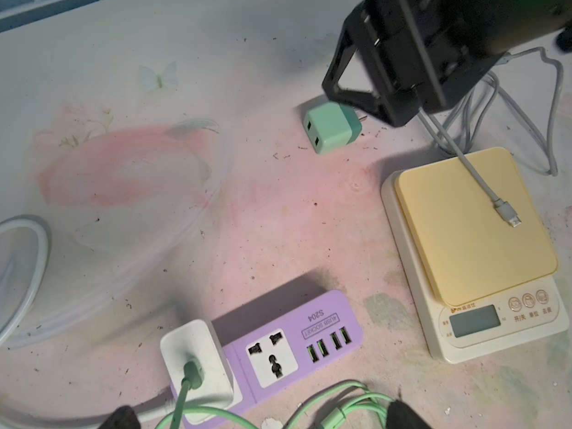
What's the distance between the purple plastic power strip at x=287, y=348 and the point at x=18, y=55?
38.4cm
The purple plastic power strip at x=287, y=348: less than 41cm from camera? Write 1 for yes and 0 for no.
1
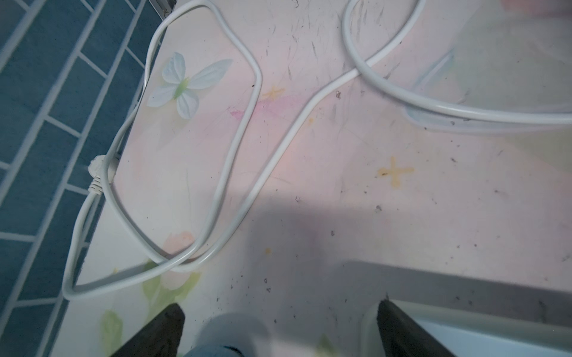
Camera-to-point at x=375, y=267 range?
13.5cm
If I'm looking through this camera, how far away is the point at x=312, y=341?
13.1cm
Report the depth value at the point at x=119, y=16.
31.0cm
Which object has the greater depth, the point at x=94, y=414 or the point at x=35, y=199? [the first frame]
the point at x=35, y=199
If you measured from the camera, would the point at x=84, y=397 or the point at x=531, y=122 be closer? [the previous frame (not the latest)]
the point at x=84, y=397
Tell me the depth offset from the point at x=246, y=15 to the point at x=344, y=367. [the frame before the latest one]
-9.1cm
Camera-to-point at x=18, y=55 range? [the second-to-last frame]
30.7cm
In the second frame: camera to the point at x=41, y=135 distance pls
24.4cm
